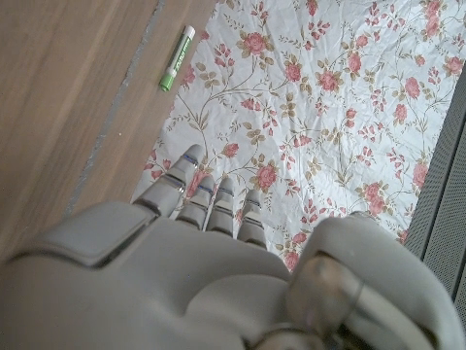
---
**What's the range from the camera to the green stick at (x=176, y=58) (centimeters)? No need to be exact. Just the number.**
41

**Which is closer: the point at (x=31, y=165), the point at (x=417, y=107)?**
point at (x=31, y=165)

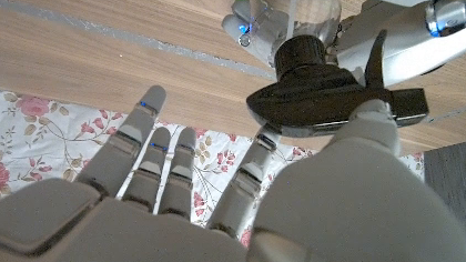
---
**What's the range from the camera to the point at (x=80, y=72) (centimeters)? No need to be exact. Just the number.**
41

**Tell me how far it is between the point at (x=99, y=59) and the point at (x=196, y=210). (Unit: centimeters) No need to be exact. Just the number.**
38

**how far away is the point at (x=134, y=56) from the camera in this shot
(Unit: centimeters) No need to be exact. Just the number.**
38

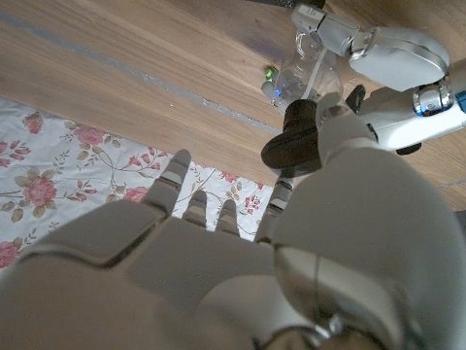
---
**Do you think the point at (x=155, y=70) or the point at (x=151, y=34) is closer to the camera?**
point at (x=151, y=34)

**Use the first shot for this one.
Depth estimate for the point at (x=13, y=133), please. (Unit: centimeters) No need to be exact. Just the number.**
15

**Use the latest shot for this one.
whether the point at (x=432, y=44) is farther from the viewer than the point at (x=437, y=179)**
No

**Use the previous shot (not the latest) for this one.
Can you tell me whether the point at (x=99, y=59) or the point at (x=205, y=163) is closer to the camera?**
point at (x=99, y=59)

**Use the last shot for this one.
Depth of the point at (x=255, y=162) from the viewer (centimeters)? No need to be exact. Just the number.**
57

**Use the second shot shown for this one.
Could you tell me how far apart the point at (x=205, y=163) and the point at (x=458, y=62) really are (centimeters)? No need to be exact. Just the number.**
48

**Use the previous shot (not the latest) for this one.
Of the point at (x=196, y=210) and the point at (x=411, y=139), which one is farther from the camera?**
point at (x=411, y=139)

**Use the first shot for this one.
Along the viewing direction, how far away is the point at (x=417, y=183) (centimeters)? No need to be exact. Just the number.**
70

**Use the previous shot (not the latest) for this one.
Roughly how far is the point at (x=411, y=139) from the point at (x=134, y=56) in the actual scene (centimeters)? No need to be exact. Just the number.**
72

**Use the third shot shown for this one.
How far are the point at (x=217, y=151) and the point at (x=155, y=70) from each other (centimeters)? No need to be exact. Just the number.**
24

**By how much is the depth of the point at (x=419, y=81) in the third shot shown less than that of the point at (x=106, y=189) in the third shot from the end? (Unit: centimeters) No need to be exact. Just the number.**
19

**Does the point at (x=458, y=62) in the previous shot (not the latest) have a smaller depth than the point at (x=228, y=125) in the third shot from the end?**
Yes

